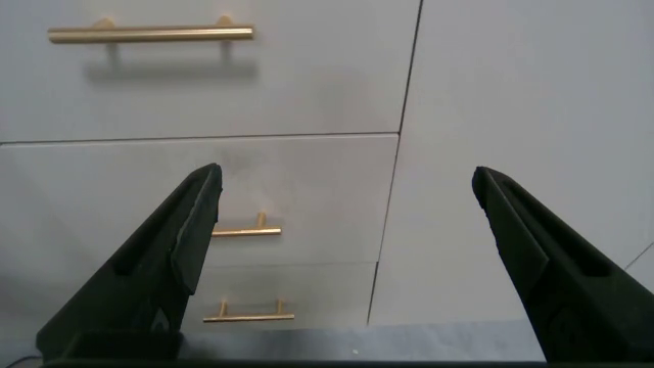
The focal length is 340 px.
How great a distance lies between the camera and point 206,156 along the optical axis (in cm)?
35.4

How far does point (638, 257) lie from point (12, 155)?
38.46 inches

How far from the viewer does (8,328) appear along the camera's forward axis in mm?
640

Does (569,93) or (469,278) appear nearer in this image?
(569,93)

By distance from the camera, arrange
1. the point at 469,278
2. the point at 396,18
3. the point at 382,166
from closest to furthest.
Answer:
the point at 396,18 → the point at 382,166 → the point at 469,278

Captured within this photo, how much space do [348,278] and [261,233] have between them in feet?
0.722

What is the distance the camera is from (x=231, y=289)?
57.5 centimetres

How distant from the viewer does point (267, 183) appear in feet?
1.289

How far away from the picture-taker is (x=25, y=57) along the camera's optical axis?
26.5 centimetres

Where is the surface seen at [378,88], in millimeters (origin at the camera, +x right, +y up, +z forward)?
(51, 90, 315)

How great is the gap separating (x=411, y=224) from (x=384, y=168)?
0.131 m

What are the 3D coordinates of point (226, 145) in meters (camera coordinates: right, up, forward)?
(-0.103, 0.039, 0.346)

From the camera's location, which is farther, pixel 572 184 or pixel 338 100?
pixel 572 184

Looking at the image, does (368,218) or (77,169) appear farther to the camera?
(368,218)

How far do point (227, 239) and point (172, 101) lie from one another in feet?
0.731

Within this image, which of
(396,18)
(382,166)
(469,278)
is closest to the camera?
(396,18)

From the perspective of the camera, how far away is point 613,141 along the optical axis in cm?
39.2

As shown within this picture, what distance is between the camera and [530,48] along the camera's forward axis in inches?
11.73

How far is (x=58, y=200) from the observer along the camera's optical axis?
0.382 metres

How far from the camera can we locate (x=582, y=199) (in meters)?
0.476

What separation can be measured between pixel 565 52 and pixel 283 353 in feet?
2.252

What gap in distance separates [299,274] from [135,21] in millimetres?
423

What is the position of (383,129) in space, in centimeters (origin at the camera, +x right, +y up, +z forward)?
(6.2, 5.7, 35.0)
